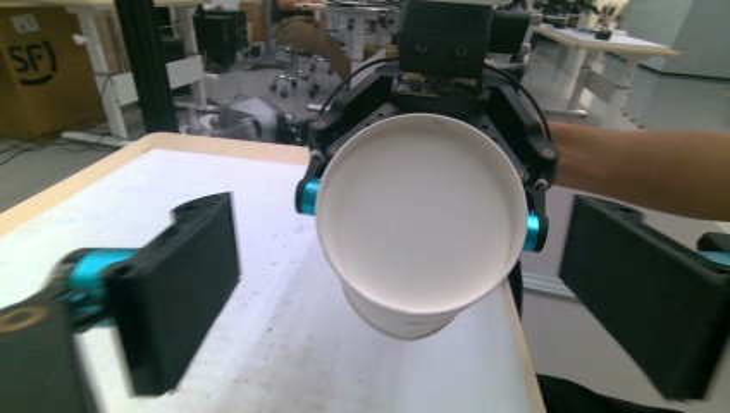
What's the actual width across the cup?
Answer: ~0.069 meters
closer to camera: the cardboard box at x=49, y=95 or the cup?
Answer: The cup
